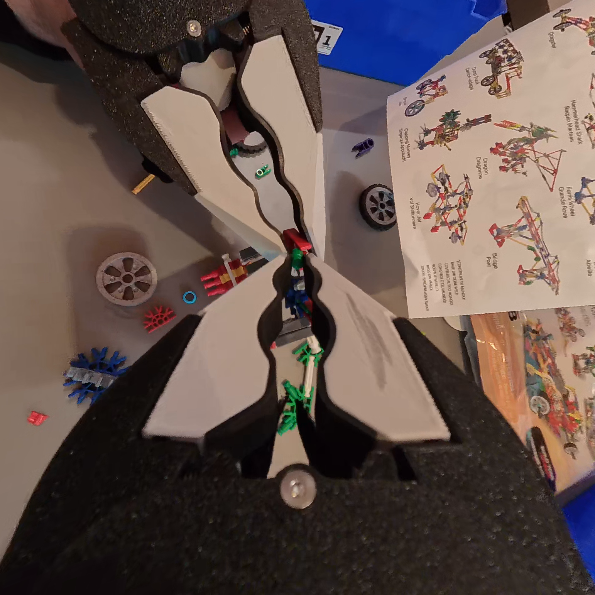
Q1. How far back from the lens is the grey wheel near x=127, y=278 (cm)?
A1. The image puts the grey wheel near x=127, y=278 at a depth of 22.7 centimetres.

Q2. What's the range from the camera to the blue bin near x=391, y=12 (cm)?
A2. From the viewpoint of this photo, the blue bin near x=391, y=12 is 24.4 centimetres away.

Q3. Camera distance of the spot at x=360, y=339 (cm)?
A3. From the lens, the spot at x=360, y=339 is about 8.7 centimetres away.

